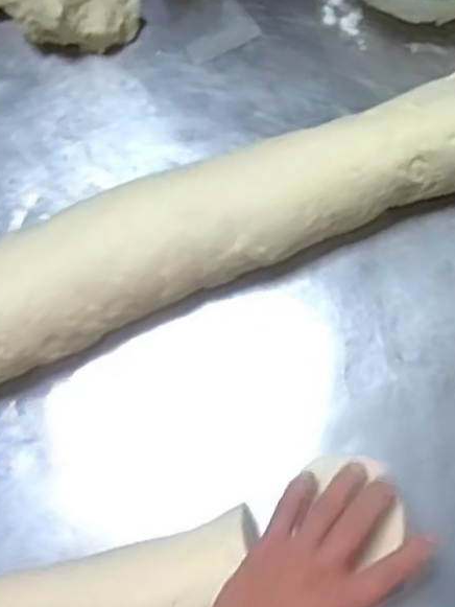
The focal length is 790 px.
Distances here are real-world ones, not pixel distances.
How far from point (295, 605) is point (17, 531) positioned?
275mm

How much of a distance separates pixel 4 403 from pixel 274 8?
1.534ft

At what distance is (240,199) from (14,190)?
243mm

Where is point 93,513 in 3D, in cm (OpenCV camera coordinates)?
(-11.3, 18.0, 68.9)

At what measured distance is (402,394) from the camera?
0.693m

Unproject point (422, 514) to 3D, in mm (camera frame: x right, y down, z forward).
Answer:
(169, 182, 665)

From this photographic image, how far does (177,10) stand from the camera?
0.822 meters

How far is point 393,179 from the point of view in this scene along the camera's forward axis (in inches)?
26.08

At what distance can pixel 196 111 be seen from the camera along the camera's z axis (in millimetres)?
783

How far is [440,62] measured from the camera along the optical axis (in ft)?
2.583

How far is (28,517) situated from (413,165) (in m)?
0.441

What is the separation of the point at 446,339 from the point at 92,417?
0.321 m

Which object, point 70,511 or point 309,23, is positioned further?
point 309,23

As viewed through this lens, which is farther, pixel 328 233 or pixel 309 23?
pixel 309 23

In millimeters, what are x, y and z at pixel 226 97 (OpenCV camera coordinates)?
(2, -199, 785)

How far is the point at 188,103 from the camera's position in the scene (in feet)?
2.578

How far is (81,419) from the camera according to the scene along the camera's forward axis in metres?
0.705

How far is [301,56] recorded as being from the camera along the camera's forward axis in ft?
2.610

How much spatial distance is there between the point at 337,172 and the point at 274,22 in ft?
0.782

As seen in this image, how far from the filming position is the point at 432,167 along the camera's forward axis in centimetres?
66.8
